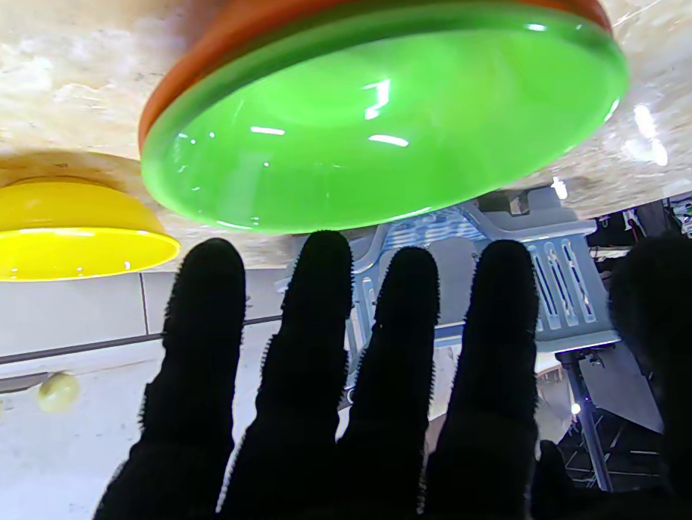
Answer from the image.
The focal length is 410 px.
Is the point at (36, 409) nearer than 800 millimetres to the camera or not?
A) No B) Yes
Answer: B
What's the depth to the point at (53, 271)?
A) 584 millimetres B) 330 millimetres C) 187 millimetres
Answer: B
Give me the range from the camera to the point at (364, 130).
A) 443 millimetres B) 222 millimetres
Answer: B
Taking depth into account, what's the distance between the point at (10, 193) and the point at (364, 130)?
A) 207 millimetres B) 422 millimetres C) 102 millimetres
Answer: A
the depth at the point at (544, 260)?
A) 961 millimetres B) 462 millimetres C) 666 millimetres D) 321 millimetres
Answer: B
distance the point at (544, 260) and the point at (36, 409)
A) 90 millimetres B) 170 millimetres C) 321 millimetres D) 607 millimetres
Answer: D
camera to the point at (640, 131) longer than camera to the point at (10, 193)?
A) No B) Yes
Answer: B
